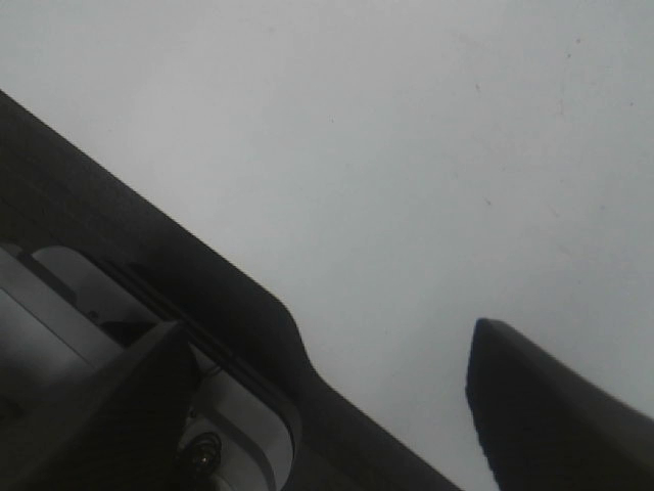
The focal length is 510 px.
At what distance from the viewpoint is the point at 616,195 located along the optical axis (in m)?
0.34

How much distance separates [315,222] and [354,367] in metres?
0.10

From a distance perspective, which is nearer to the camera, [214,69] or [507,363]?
[507,363]

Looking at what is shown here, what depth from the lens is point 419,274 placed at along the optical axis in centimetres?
34.6

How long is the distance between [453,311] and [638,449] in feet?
0.91

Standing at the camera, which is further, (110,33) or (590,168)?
(110,33)

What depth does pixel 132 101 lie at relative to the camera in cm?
37.7

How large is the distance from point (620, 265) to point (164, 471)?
0.33m

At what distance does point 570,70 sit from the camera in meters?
0.35

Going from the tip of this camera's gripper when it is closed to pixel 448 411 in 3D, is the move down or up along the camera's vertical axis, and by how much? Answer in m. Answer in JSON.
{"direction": "down", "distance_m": 0.089}

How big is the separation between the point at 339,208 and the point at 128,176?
0.508 ft

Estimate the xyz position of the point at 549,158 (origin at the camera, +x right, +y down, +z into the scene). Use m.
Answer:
(0.151, -0.046, 0.349)

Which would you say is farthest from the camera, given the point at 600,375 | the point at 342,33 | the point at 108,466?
the point at 342,33

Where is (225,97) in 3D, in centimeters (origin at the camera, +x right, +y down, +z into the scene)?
(-7.4, -9.3, 37.1)

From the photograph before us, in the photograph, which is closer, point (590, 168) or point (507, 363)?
point (507, 363)

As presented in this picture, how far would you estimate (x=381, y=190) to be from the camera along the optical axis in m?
0.35

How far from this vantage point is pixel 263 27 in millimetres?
375

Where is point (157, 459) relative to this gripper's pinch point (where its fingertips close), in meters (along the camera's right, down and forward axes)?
(-0.034, 0.015, -0.018)

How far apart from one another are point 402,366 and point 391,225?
0.09 metres

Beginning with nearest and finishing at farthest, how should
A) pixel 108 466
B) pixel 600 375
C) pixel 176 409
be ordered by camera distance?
pixel 108 466, pixel 176 409, pixel 600 375

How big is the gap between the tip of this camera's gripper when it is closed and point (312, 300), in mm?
230

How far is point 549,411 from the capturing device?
0.09 meters

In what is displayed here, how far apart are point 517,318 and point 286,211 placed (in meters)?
0.17

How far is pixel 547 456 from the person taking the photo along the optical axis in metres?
0.09

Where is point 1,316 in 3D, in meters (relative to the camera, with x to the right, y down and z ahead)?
(-0.307, 0.086, 0.486)

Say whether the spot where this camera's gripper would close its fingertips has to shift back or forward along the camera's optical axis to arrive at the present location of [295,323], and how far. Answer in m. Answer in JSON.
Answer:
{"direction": "forward", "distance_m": 0.230}

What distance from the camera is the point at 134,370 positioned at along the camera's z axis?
0.09 meters
